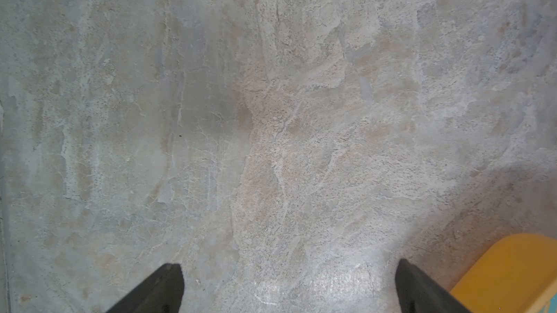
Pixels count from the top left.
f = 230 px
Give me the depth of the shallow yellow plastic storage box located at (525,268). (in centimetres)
16.1
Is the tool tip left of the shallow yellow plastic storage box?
yes
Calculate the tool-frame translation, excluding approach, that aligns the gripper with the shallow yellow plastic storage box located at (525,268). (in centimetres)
16.2 to the right, 6.0 down
